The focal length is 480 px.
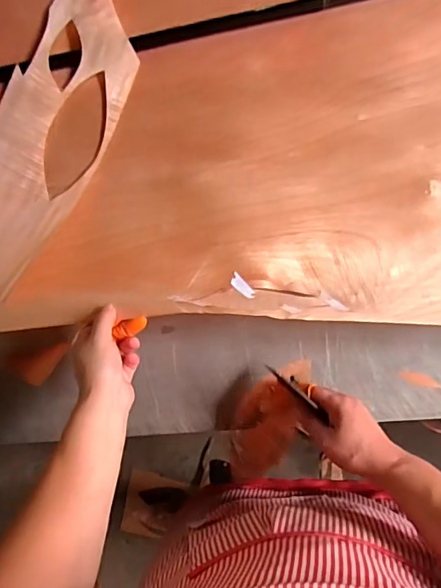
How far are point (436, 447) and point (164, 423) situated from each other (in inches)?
38.25

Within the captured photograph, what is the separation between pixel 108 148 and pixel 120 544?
1.096 m

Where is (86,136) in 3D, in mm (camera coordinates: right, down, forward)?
(-171, -197, 625)

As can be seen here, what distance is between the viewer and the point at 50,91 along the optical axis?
2.076 ft

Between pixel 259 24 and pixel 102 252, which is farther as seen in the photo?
pixel 259 24

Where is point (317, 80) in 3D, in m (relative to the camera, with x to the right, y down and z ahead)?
(0.116, -0.258, 0.643)

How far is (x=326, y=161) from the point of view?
62.2 centimetres

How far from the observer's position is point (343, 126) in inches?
24.75

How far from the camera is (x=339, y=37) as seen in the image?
0.651 m

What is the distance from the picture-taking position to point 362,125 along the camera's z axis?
2.057 feet

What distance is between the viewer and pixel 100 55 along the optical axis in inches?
24.99

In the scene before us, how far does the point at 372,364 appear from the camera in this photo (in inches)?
22.65

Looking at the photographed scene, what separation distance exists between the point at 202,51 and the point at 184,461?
101.0 cm

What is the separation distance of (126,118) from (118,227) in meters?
0.139

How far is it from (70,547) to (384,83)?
61.2cm

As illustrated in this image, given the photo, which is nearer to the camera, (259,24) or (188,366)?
(188,366)

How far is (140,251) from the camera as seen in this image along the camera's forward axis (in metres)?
0.598

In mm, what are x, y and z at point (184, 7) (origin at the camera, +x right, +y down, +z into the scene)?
(-48, -357, 655)

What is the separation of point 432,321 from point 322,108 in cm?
29.8

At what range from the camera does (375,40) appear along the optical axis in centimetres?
64.6
